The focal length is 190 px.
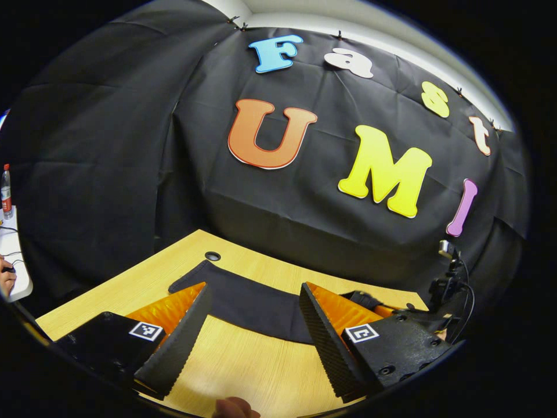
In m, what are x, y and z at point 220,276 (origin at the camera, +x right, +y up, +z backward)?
(-0.153, -0.208, -0.452)

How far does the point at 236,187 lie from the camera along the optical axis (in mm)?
646

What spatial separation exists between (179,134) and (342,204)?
697 millimetres

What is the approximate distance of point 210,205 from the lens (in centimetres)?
67.6

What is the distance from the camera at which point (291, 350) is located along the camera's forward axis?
272 mm

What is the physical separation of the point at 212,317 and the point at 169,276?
0.551ft

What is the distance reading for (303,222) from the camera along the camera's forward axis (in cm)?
63.5

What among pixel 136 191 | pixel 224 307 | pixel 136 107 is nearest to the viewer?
pixel 224 307

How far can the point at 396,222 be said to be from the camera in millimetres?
578

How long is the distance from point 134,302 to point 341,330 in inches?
15.51

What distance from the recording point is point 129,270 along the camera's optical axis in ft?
1.068

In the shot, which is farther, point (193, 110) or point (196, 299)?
point (193, 110)

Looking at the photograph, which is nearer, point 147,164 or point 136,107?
point 136,107

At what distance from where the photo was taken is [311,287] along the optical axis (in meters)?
0.128

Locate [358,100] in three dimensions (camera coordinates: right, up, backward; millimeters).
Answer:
(312, 457, -532)

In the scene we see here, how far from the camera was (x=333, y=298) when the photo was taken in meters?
0.111

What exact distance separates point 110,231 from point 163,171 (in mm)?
366

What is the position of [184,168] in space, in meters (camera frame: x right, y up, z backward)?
(-0.375, 0.190, -0.659)

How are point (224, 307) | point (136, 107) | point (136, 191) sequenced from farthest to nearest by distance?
point (136, 191)
point (136, 107)
point (224, 307)

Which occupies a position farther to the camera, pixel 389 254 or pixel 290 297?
pixel 389 254

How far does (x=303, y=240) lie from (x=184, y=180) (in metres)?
0.541

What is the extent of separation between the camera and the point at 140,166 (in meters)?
0.545

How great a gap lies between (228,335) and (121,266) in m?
0.681
